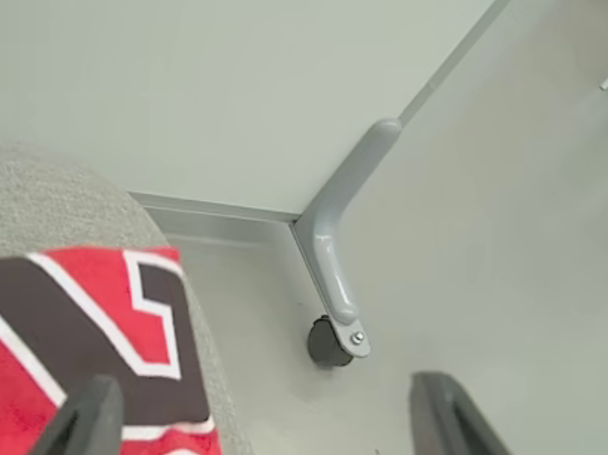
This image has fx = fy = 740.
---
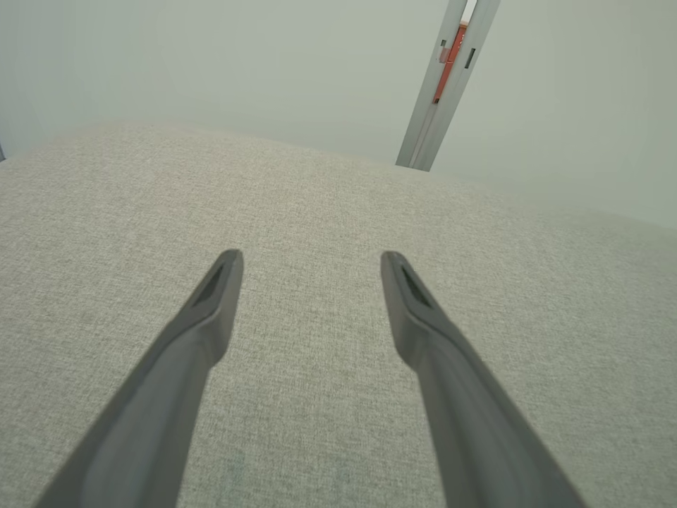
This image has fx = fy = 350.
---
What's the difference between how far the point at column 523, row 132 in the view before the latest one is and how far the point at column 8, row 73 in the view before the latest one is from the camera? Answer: That's about 1255 millimeters.
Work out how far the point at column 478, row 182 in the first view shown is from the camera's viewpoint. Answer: Around 1560 millimeters.
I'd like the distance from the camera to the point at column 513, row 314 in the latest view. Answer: About 262 millimeters.
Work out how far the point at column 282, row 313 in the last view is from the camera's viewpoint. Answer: Maybe 216 millimeters.
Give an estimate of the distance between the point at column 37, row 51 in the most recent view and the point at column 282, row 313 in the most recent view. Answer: About 855 millimeters.
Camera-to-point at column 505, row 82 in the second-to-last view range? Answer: It's roughly 2016 millimeters from the lens.
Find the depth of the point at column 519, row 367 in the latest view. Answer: The camera is 227 millimeters from the point at column 519, row 367 in the latest view.
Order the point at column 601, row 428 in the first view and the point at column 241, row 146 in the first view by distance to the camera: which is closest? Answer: The point at column 241, row 146 in the first view is closest.
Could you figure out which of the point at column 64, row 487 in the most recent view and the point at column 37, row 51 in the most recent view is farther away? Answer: It's the point at column 37, row 51 in the most recent view.
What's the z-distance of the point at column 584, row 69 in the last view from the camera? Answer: 657 millimeters or so.
